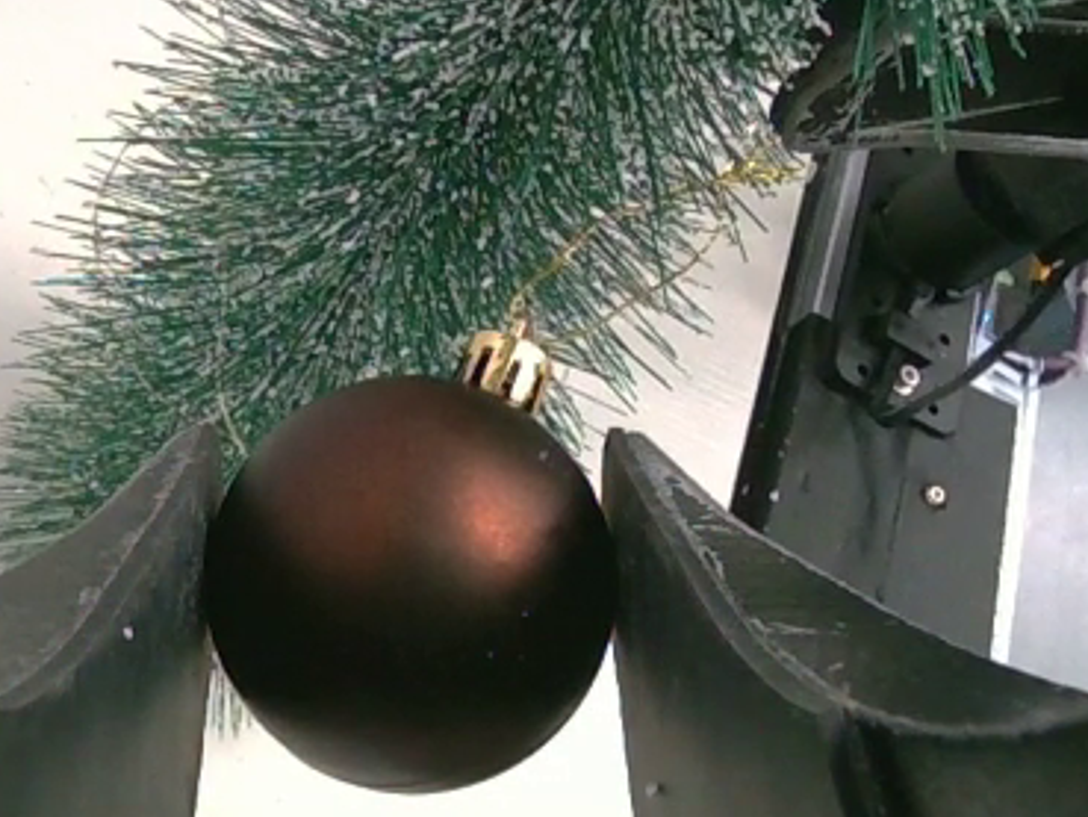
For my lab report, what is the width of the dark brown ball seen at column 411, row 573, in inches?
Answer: Maybe 1.8in.
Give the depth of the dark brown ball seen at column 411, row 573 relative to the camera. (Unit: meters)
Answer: It's 0.120m away.
